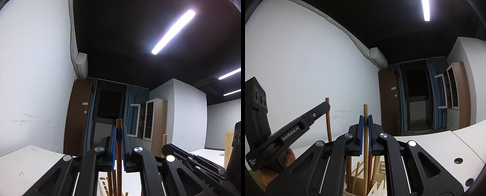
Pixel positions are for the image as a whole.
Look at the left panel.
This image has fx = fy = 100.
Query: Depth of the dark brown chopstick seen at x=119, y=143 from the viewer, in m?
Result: 0.11 m
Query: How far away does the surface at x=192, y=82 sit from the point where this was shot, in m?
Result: 2.53 m
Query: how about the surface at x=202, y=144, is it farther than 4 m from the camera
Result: no
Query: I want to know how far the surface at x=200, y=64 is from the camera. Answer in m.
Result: 1.89 m
